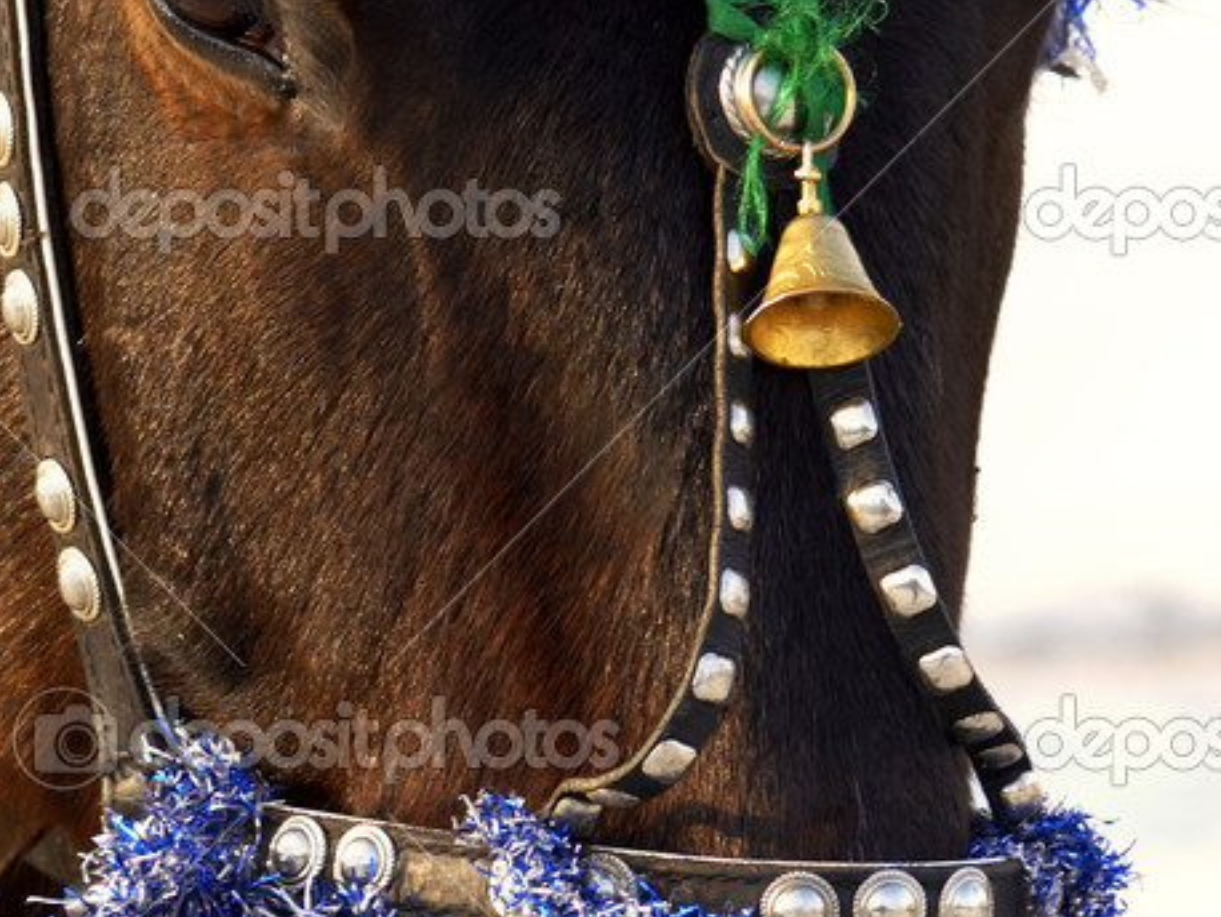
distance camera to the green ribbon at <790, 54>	86.1 cm
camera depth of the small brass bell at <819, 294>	85.7 cm
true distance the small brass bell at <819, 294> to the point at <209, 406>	13.3 cm
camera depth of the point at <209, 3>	89.1 cm
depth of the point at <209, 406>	91.1 cm
